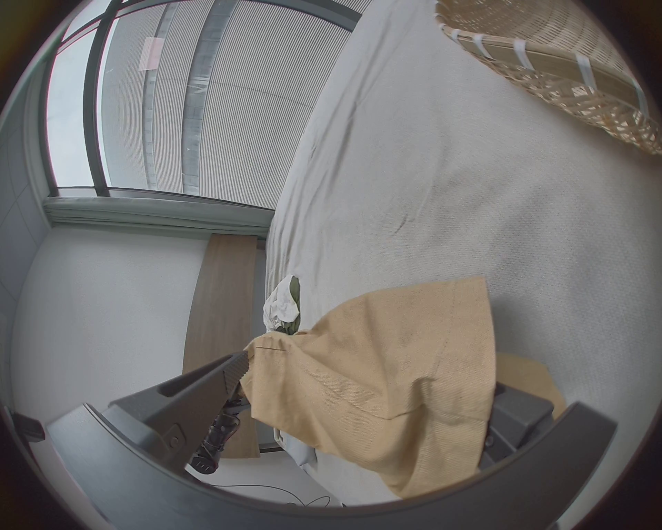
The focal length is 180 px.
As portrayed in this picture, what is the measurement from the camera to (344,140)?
353 mm

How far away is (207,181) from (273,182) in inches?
19.68

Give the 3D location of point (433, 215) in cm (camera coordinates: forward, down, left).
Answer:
(16.0, -5.0, -10.2)

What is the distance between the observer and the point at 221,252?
4.025ft

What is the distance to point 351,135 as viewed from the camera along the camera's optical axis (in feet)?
1.06

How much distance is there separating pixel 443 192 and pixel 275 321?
0.62 metres

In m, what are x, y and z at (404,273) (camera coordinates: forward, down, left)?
(0.191, 0.009, -0.082)

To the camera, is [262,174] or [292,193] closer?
[292,193]

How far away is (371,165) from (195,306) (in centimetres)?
120.8

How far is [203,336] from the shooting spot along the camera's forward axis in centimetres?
85.6

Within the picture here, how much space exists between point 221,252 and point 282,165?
30.72 inches

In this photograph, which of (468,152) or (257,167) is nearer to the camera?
(468,152)

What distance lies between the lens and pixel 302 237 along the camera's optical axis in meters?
0.54

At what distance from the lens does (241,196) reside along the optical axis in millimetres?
1234

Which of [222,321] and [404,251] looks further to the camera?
[222,321]

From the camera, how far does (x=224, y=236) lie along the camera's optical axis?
4.328 feet

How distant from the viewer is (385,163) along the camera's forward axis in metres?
0.23

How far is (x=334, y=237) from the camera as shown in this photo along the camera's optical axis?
1.149 feet

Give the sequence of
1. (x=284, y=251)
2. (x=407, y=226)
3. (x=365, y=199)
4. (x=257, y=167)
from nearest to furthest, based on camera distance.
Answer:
1. (x=407, y=226)
2. (x=365, y=199)
3. (x=284, y=251)
4. (x=257, y=167)

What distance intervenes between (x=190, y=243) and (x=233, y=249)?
404 millimetres

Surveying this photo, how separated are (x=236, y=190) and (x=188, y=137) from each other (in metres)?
0.51

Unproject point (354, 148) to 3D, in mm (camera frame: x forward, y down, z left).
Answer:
(313, -232, -46)

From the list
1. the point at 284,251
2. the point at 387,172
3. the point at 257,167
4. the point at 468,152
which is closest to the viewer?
the point at 468,152
